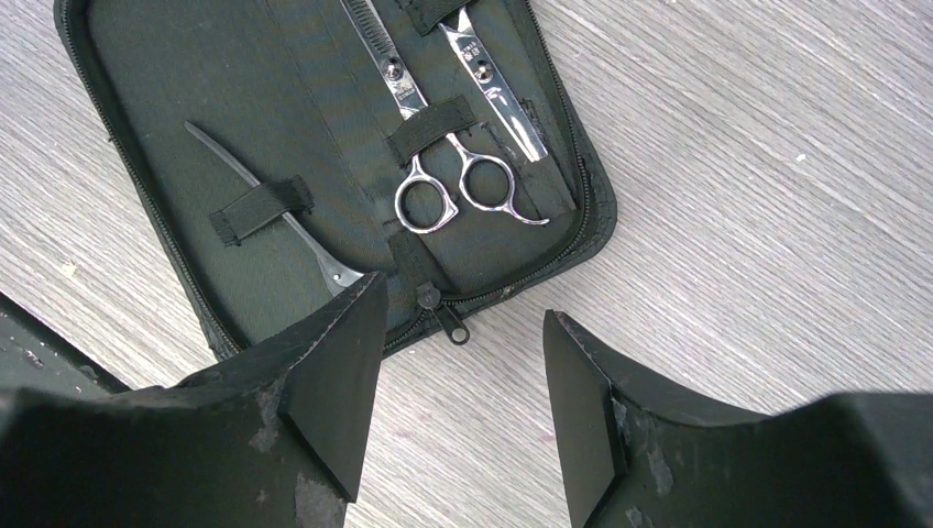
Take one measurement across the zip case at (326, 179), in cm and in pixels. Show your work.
True span: about 21.1 cm
Edge pixels: (132, 179), (607, 179)
Span in pixels = 607 - 132 = 475 px
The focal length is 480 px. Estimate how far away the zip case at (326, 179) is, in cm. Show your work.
Distance = focal length * true span / span in pixels = 480 * 21.1 / 475 = 21.3 cm
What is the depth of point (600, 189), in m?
0.219
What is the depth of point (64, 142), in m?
0.242
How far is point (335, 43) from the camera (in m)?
0.224
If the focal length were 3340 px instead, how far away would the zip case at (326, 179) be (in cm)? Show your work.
Distance = focal length * true span / span in pixels = 3340 * 21.1 / 475 = 148.4 cm
